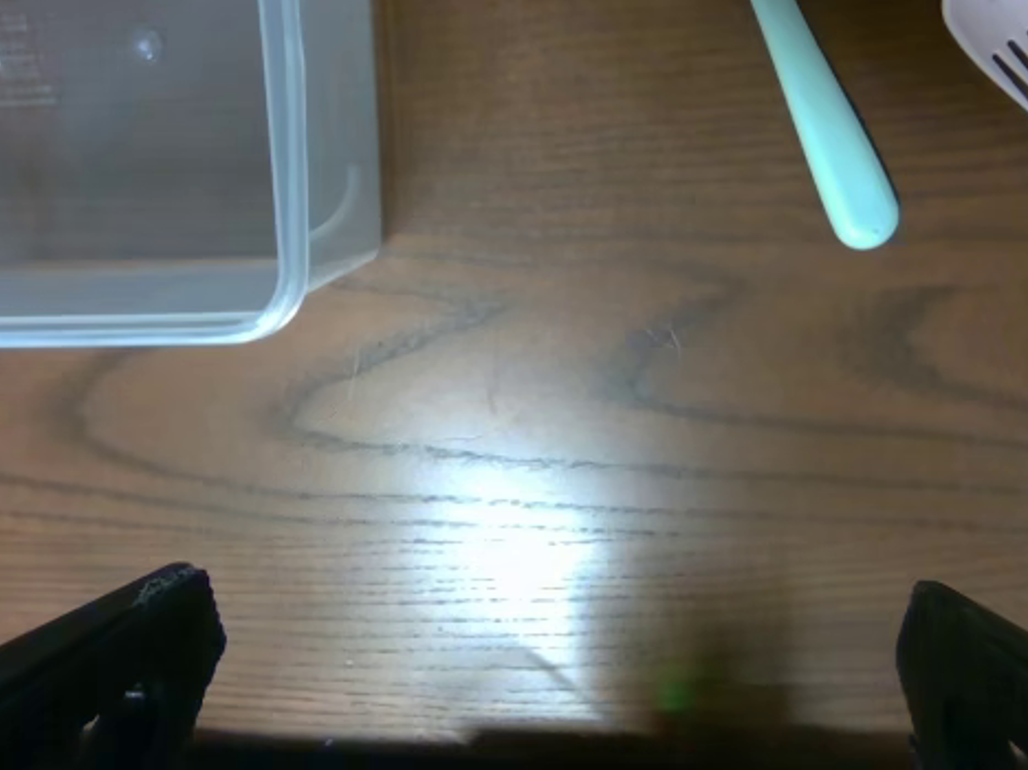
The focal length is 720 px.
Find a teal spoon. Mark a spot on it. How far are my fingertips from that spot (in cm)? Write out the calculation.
Where the fingertips would meet: pixel (546, 633), depth: about 9.5 cm
Teal spoon: pixel (846, 166), depth: about 23.8 cm
Ahead = object depth - fingertip depth = 23.8 - 9.5 = 14.3 cm
Right of the fingertips: about 10.0 cm
Down from the fingertips: about -10.3 cm
Straight-line distance = sqrt(ahead^2 + right^2 + down^2) = sqrt(14.3^2 + 10.0^2 + (-10.3)^2) = 20.3 cm
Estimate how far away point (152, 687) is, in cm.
8.1
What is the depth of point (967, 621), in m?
0.081
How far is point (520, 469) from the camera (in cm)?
28.4
